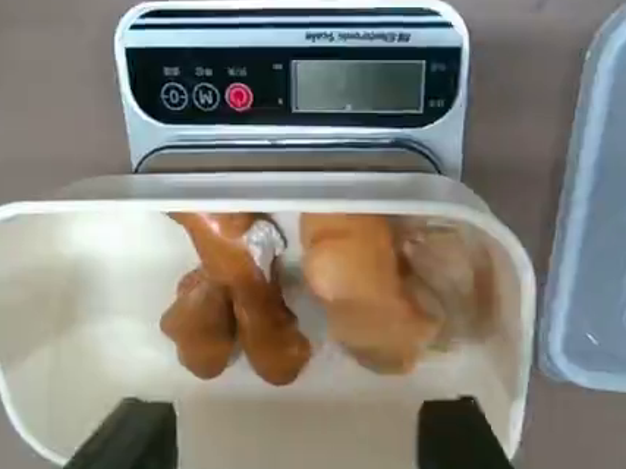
viewer distance to the cream rounded-square scale tray at 230,449: 23.9 cm
distance camera to point 421,13: 22.0 cm
the cream rounded-square scale tray at 230,449 / point 421,13 distance: 19.4 cm
range to point 566,373: 28.7 cm
camera range to point 123,43: 24.0 cm
point 109,402 range from camera: 26.3 cm
range to point 280,396: 26.5 cm
depth reading for point 556,289: 27.3 cm
